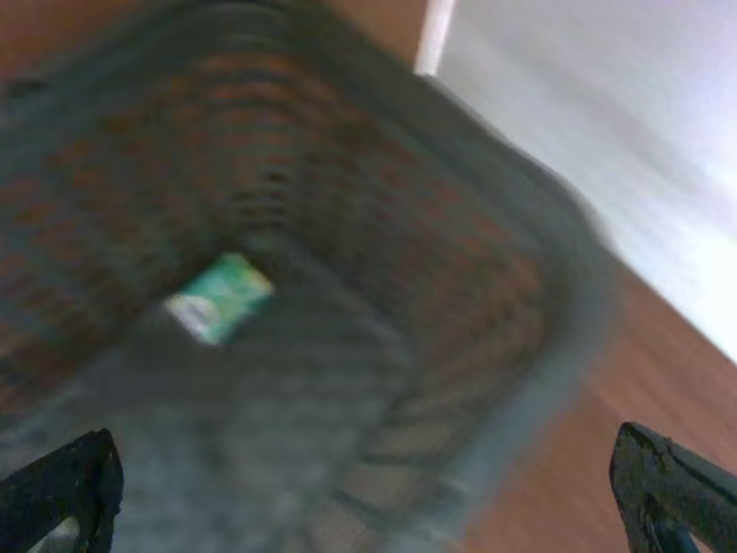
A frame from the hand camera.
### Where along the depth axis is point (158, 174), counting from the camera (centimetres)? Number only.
34.0

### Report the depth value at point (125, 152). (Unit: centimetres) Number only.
30.4

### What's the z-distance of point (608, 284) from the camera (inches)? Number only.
9.5

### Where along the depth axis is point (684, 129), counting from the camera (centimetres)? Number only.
45.2

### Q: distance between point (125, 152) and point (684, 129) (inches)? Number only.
18.3

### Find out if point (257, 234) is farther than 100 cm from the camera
no

